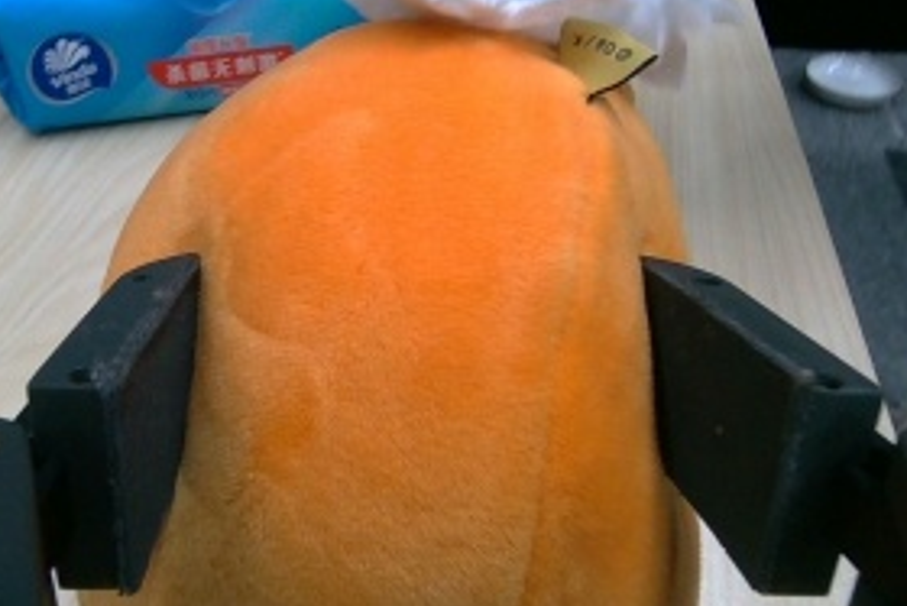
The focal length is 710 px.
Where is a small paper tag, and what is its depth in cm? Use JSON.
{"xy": [604, 53], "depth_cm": 10.9}
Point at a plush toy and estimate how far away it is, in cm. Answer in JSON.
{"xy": [416, 199], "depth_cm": 8.3}
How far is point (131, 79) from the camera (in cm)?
29.6
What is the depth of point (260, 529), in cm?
7.4
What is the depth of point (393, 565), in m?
0.070
